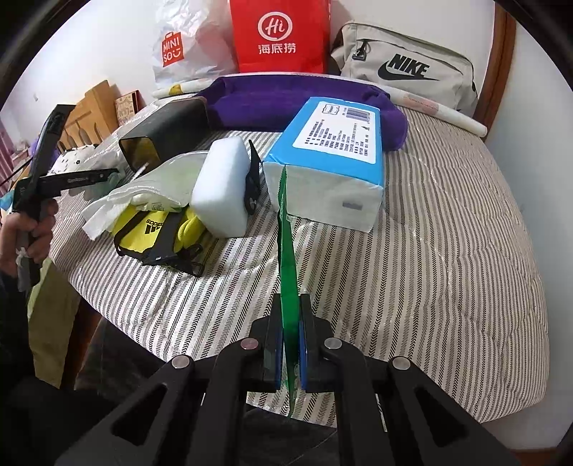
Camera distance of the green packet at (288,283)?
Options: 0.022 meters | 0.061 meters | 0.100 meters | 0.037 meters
0.100 meters
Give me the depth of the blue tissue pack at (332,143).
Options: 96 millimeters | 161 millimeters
161 millimeters
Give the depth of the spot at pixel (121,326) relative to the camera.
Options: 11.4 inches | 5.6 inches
5.6 inches
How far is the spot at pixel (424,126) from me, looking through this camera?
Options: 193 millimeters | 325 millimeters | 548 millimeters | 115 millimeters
325 millimeters
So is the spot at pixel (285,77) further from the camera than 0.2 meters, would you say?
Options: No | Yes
Yes
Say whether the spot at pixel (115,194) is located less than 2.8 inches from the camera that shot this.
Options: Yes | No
No
